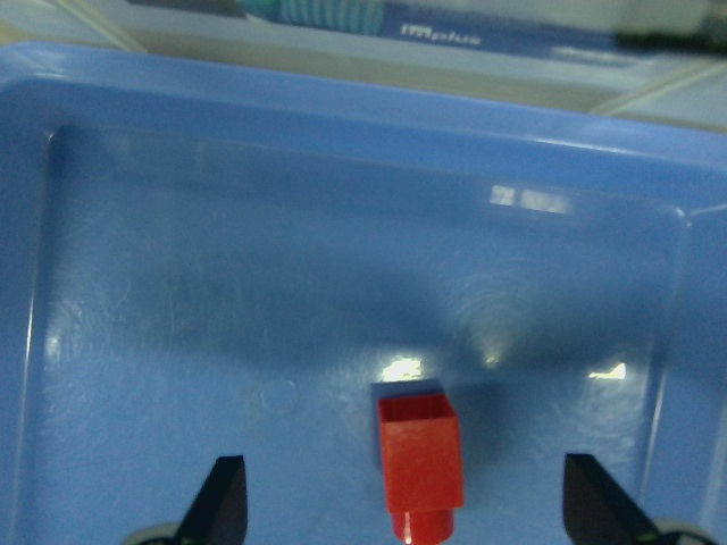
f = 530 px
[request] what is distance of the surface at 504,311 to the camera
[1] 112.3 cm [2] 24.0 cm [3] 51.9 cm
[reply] 2
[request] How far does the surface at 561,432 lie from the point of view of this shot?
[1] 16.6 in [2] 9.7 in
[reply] 2
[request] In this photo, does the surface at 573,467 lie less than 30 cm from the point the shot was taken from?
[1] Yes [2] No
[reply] 1
